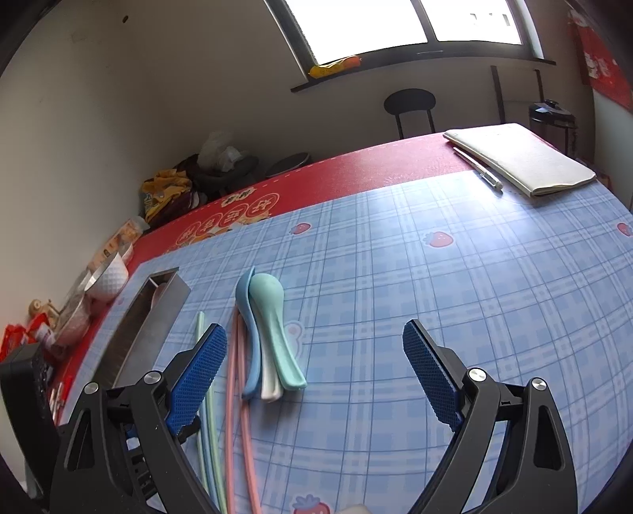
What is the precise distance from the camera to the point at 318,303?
0.22 m

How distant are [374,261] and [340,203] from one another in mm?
138

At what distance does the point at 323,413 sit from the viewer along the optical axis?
0.14 metres

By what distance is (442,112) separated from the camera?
2.992 feet

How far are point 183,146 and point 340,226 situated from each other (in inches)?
54.64

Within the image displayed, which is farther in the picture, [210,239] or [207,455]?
[210,239]

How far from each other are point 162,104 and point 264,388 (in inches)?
63.30

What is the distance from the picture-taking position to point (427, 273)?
0.640ft

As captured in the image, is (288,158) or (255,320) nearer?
(255,320)

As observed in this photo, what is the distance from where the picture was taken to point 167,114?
1071 mm

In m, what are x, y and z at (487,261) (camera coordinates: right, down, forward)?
(0.153, -0.001, 0.174)

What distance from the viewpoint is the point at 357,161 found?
1.453 feet

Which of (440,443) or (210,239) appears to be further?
(210,239)

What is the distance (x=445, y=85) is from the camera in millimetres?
814

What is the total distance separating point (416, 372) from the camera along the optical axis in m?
0.09

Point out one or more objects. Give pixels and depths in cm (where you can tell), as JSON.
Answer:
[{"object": "notebook", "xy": [522, 158]}, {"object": "pen", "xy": [479, 168], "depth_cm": 26.3}]

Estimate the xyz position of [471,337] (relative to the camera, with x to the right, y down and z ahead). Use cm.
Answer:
(11.1, 5.2, 13.9)

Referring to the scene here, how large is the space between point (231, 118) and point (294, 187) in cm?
97.8
